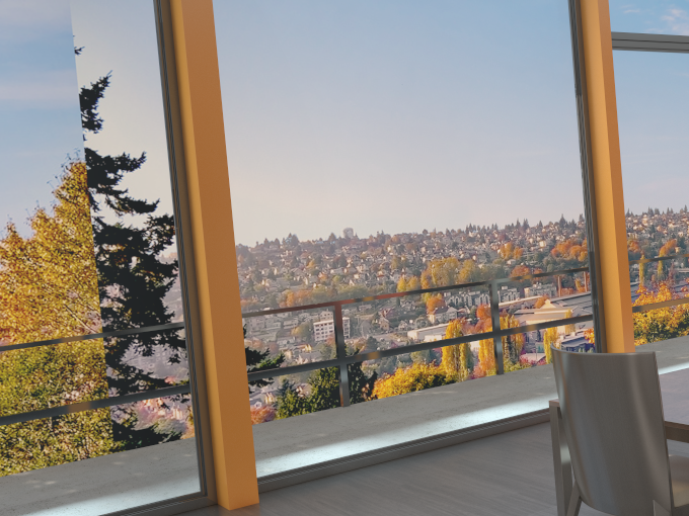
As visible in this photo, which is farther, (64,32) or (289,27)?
(289,27)

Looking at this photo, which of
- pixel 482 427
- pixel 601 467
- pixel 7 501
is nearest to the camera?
pixel 601 467

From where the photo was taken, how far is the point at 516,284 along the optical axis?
20.2ft

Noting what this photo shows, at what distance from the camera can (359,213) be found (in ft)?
18.1

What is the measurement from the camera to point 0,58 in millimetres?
4477

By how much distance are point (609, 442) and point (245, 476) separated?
2.41m

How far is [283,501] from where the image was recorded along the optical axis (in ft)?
16.1

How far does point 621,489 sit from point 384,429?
8.67ft

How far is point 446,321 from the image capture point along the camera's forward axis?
19.2ft

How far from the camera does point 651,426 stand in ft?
9.70

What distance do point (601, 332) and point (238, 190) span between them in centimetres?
298

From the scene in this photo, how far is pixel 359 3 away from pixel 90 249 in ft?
7.37

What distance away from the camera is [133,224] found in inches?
189

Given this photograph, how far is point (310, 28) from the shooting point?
17.6ft

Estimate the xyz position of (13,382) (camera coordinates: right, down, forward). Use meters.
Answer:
(-1.64, 0.62, 4.48)

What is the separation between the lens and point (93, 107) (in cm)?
470

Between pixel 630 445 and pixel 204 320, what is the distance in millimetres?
2586

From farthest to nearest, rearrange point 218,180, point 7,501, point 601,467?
point 218,180, point 7,501, point 601,467

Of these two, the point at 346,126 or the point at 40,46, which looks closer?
the point at 40,46

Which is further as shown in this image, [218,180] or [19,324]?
[218,180]

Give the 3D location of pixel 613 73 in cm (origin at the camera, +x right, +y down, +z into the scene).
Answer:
(192, -132, 638)

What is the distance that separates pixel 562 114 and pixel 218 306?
3.01 meters

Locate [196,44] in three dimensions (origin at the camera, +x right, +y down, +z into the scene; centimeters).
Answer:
(-79, -114, 479)
